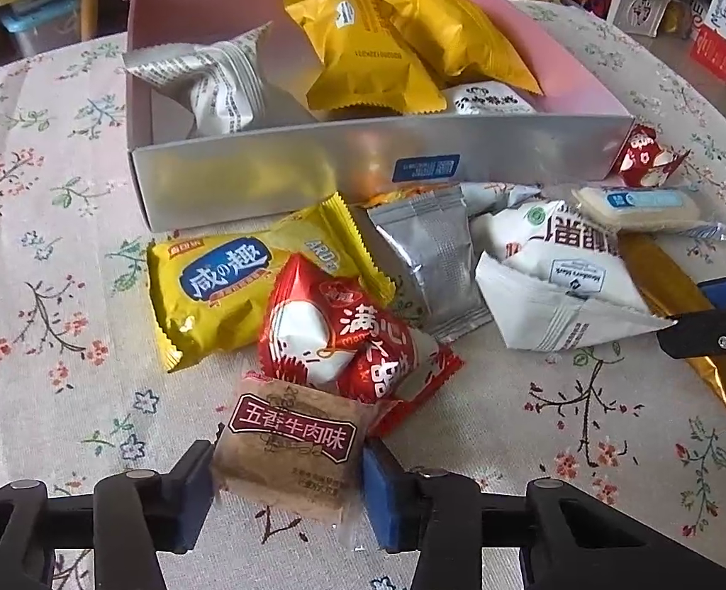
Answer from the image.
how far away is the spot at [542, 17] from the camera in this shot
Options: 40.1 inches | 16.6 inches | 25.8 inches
16.6 inches
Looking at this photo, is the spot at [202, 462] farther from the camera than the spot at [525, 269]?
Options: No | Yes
No
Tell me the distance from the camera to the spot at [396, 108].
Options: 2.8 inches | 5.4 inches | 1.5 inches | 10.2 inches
10.2 inches
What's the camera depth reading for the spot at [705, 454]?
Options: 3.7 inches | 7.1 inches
7.1 inches
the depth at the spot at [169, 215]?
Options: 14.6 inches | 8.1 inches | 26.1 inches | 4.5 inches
8.1 inches
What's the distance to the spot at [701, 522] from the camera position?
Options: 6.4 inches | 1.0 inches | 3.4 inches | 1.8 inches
6.4 inches
